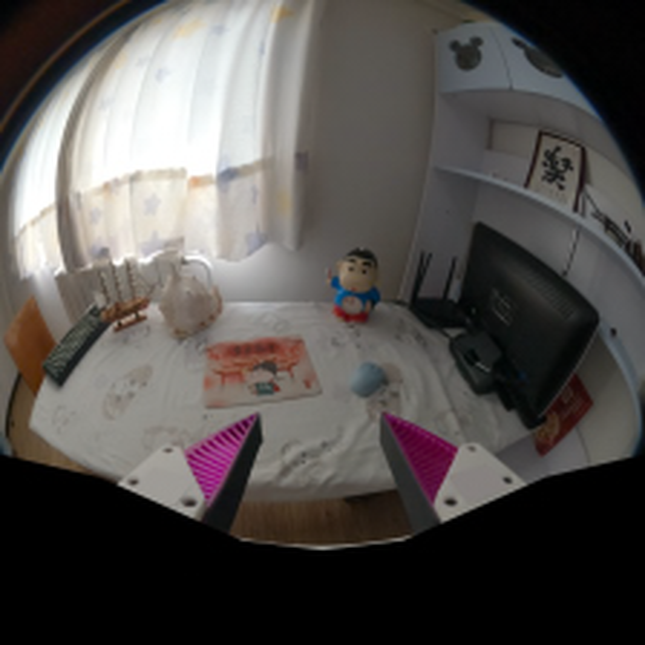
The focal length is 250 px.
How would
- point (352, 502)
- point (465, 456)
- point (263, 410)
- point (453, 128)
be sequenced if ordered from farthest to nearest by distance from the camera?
point (352, 502) > point (453, 128) > point (263, 410) > point (465, 456)

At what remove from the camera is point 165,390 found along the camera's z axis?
47.6 centimetres

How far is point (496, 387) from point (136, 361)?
967 mm

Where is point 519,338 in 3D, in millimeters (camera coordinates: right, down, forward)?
(469, 40, 461)

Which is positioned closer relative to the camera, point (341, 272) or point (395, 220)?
point (341, 272)

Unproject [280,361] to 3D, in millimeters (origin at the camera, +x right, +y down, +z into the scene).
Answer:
(-103, 98, 610)

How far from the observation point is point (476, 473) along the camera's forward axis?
0.07 metres

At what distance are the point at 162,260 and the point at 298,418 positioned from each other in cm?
77.4

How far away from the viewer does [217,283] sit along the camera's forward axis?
1.00 metres

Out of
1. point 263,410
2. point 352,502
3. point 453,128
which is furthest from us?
point 352,502

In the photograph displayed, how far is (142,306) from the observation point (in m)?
0.63

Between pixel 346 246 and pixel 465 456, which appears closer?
pixel 465 456

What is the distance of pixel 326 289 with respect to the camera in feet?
3.56

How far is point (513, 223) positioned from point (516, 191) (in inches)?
11.62

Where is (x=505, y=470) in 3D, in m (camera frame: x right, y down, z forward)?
(0.074, 0.061, 0.066)

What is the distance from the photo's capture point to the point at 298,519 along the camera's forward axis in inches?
34.03

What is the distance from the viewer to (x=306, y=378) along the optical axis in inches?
22.58

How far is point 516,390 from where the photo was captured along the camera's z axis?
0.49 m

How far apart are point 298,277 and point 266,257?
0.16m

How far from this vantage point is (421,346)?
704mm

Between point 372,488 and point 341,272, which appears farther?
point 341,272

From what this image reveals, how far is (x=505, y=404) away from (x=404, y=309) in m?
0.48

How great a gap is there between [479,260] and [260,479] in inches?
29.99
